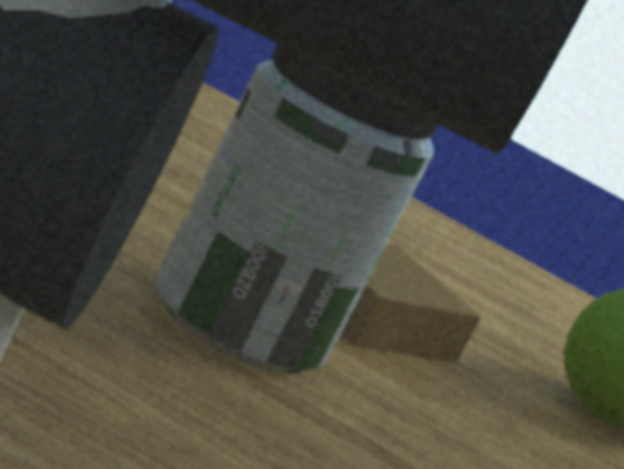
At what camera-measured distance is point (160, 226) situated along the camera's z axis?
96.6cm

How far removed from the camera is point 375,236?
845mm

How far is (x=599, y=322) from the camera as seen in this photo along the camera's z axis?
987mm

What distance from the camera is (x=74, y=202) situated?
0.465 m

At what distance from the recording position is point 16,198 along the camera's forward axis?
1.534 feet

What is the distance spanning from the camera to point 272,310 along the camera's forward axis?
0.839m

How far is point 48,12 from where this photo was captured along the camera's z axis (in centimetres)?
47.2

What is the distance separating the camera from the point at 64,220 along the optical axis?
467 millimetres

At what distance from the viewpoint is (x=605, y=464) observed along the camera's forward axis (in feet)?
3.114
